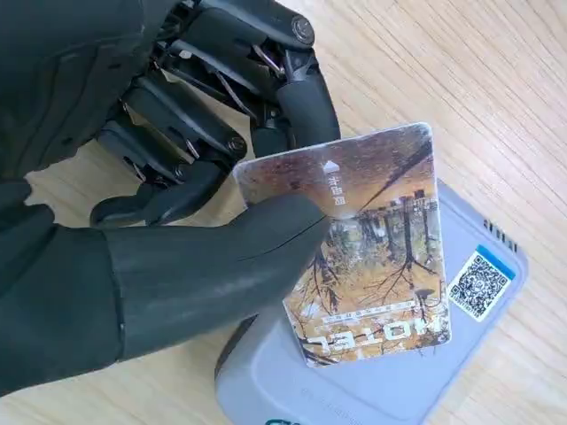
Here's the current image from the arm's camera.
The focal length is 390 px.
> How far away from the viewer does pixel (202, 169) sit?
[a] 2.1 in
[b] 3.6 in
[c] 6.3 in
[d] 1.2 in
[c] 6.3 in
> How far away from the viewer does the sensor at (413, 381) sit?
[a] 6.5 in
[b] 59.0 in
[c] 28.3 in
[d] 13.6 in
[a] 6.5 in
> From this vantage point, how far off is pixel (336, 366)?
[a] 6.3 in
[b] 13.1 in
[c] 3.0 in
[a] 6.3 in
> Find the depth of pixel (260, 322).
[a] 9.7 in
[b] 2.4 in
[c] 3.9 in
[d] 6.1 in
[d] 6.1 in
